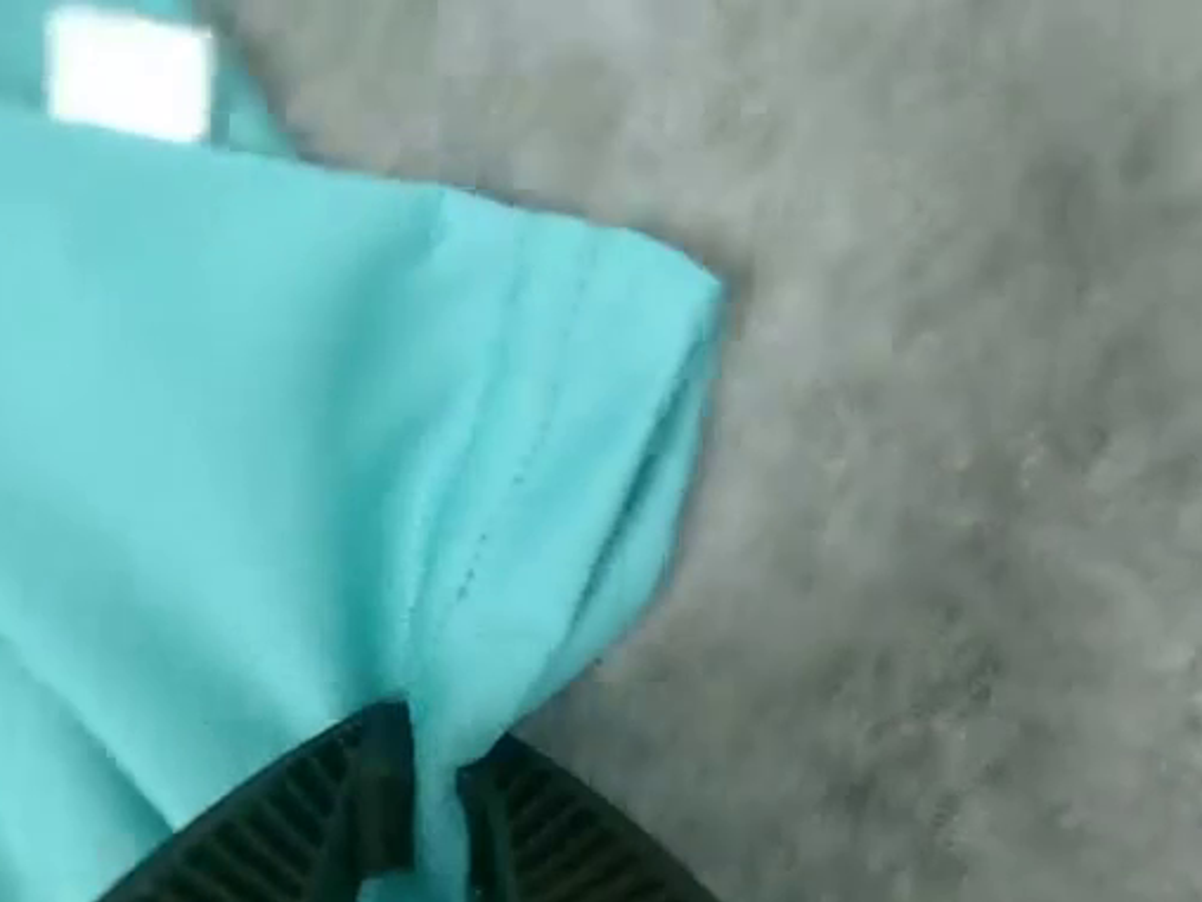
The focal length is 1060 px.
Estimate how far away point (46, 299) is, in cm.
11.4
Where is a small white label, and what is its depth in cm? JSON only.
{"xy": [126, 72], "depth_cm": 11.0}
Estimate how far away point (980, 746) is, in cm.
13.4
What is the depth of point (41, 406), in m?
0.12
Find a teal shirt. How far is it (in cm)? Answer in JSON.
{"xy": [147, 453], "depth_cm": 11.7}
